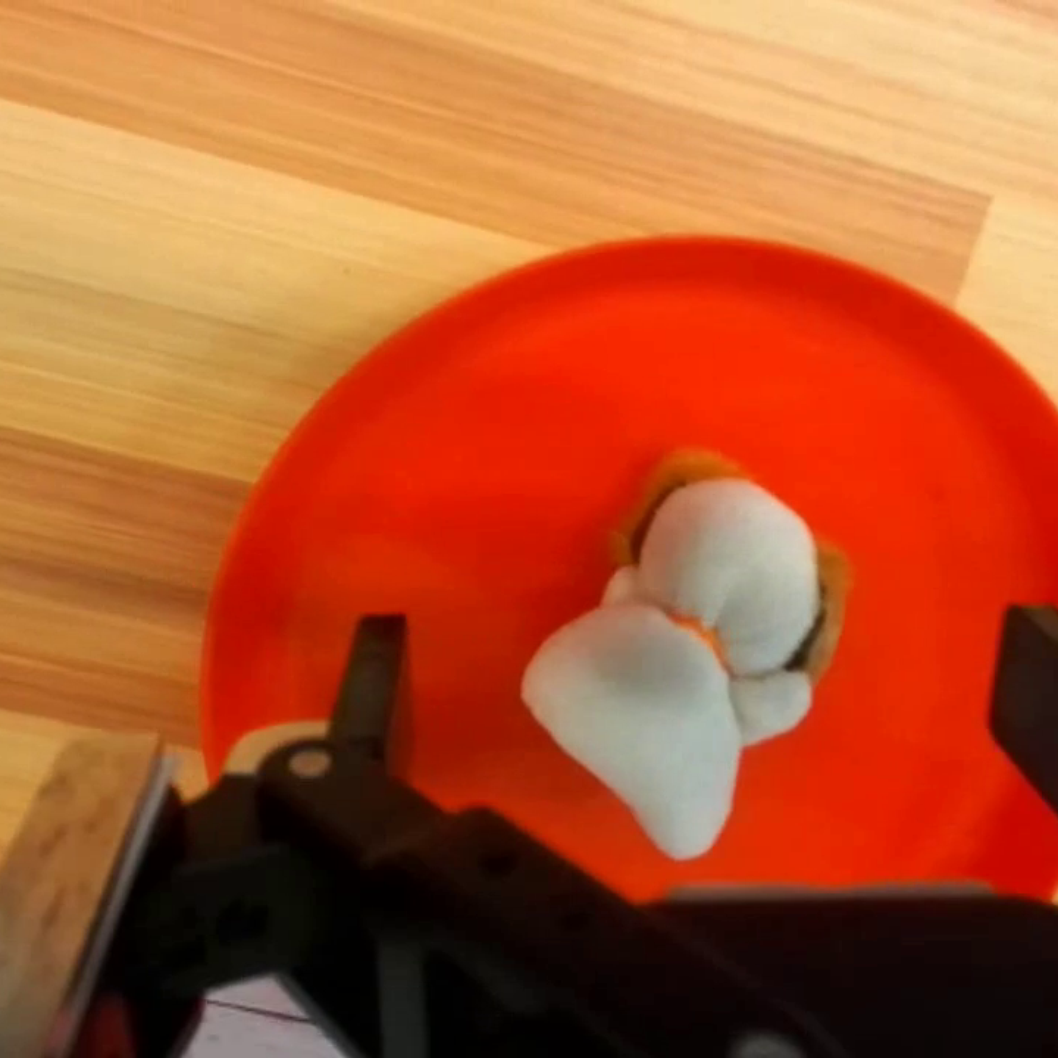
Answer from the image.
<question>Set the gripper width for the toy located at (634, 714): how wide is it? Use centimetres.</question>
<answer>I'd estimate 5.9 centimetres.</answer>
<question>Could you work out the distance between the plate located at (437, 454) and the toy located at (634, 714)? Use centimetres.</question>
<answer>I get 6.6 centimetres.</answer>
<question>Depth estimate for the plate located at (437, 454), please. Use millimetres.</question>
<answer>It's roughly 216 millimetres from the lens.</answer>
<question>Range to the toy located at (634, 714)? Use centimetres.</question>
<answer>18.9 centimetres, roughly.</answer>
